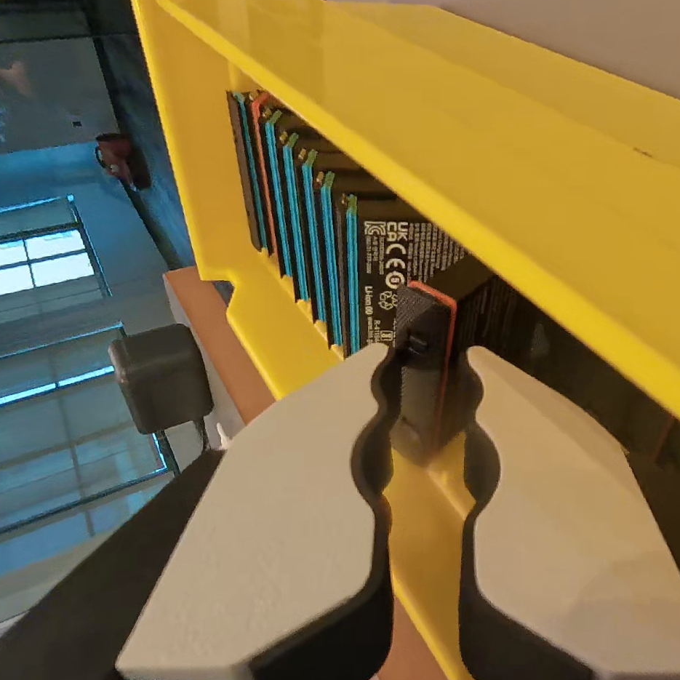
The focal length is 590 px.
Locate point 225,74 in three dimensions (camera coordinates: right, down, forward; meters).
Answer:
(-0.036, -0.088, 0.218)

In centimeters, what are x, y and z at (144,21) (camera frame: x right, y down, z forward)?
(-5.6, -9.5, 20.1)

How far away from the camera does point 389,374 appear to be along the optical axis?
0.120m

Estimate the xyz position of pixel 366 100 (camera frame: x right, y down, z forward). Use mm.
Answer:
(6, -40, 105)

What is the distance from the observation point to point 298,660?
64 mm

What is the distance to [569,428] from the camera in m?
0.094

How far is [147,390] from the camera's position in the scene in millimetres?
472

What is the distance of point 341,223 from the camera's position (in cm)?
16.5

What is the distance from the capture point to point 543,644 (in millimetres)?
60

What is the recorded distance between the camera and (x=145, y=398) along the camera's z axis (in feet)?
1.563

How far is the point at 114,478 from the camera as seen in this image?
4.895 m

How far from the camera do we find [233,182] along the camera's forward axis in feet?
0.783
